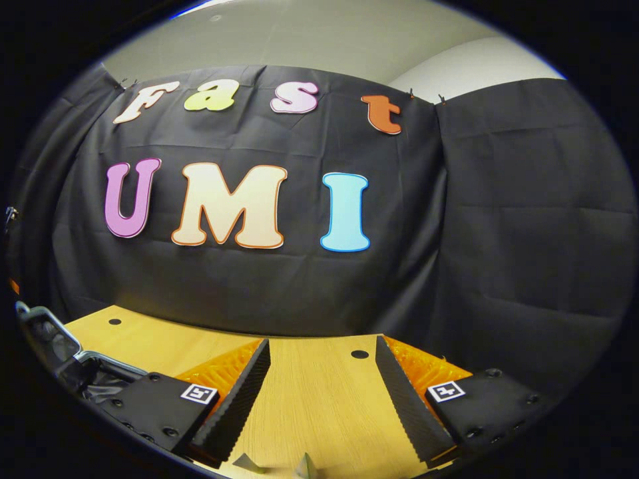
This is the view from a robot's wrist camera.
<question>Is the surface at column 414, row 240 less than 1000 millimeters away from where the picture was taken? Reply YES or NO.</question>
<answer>YES</answer>
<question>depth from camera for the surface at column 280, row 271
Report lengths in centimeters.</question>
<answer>Depth: 63.4 centimeters.</answer>
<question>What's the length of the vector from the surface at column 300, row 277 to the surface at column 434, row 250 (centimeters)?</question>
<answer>Roughly 59.0 centimeters in a straight line.</answer>
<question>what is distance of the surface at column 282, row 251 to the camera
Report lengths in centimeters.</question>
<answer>63.6 centimeters or so.</answer>
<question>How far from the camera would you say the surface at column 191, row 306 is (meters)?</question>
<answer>Approximately 0.554 meters.</answer>
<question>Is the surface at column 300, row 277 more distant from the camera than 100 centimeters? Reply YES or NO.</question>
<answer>NO</answer>
